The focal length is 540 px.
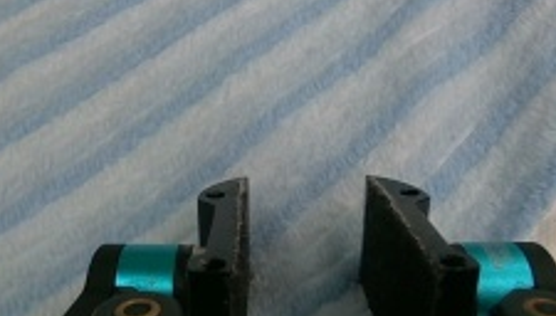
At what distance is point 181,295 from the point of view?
0.246 ft

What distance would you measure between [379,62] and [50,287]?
9.8 centimetres

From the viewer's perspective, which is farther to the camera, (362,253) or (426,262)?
(362,253)

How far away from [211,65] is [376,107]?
45 mm

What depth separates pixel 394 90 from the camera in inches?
5.54

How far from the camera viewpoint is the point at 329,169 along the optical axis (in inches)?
4.96

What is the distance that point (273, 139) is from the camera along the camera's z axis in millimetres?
131

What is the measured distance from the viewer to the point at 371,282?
0.307 feet

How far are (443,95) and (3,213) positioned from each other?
4.34 inches

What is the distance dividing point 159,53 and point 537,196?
0.10 metres

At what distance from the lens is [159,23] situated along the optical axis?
0.501 feet

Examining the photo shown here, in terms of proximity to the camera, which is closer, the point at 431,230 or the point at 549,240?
the point at 431,230

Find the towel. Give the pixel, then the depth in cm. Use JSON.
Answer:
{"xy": [35, 67], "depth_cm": 14.2}

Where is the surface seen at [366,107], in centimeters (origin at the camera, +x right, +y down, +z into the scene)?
(2.2, -1.2, 13.7)

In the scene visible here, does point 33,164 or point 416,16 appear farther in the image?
point 416,16

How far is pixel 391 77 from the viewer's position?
0.14 m

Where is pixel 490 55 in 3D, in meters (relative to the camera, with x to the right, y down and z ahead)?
(0.057, -0.027, 0.149)

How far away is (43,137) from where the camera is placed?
0.13 meters
